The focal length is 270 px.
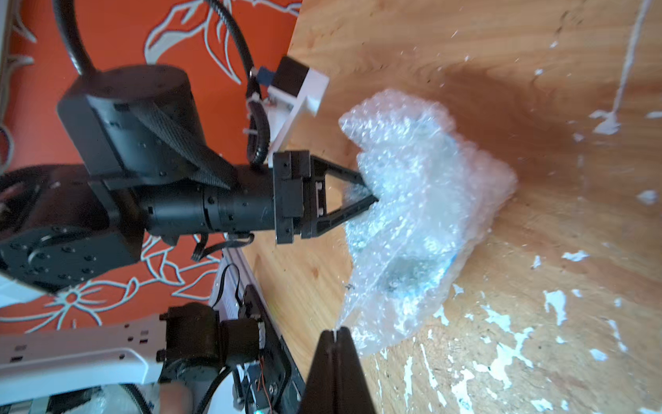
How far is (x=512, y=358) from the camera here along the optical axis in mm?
177

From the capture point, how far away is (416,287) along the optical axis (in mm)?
167

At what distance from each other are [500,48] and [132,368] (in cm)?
48.9

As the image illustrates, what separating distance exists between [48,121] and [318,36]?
0.499 metres

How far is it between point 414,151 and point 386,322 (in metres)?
0.106

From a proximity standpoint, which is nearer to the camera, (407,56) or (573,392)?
(573,392)

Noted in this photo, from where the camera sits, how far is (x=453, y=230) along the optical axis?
150mm

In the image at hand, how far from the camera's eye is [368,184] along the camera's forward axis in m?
0.212

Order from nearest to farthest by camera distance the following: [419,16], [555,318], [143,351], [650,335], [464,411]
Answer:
1. [650,335]
2. [555,318]
3. [464,411]
4. [419,16]
5. [143,351]

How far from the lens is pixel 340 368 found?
0.250ft

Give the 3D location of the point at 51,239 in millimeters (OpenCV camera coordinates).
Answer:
(-196, 21, 191)

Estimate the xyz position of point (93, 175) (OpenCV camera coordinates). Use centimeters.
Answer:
(-16.0, -2.0, 18.2)

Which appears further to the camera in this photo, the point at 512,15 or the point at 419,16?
the point at 419,16

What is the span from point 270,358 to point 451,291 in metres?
0.316

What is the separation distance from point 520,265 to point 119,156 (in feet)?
0.905

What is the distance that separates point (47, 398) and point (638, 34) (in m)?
0.577

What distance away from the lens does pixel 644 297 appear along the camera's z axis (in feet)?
0.442

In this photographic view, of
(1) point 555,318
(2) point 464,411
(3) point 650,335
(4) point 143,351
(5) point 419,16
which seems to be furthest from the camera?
(4) point 143,351

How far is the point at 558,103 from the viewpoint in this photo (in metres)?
0.173

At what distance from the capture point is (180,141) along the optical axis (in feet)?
0.561

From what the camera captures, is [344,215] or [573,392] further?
[344,215]

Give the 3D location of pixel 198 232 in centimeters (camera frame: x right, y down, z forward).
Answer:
(-11.3, 2.0, 23.0)

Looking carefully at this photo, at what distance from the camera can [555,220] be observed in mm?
167
